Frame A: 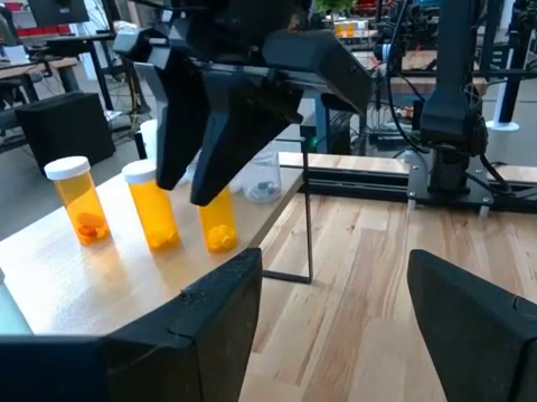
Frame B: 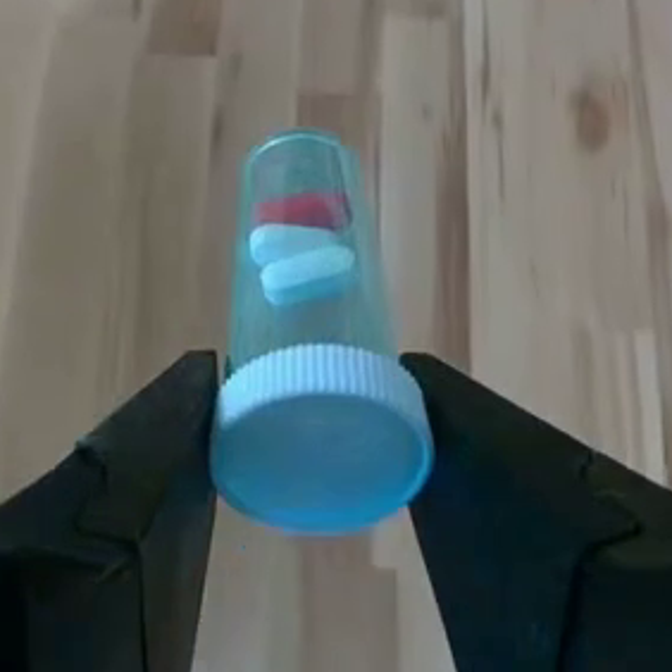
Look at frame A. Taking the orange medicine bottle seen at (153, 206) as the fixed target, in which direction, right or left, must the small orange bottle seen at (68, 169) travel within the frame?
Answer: Right
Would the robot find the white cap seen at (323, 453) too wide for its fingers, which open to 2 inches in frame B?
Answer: No
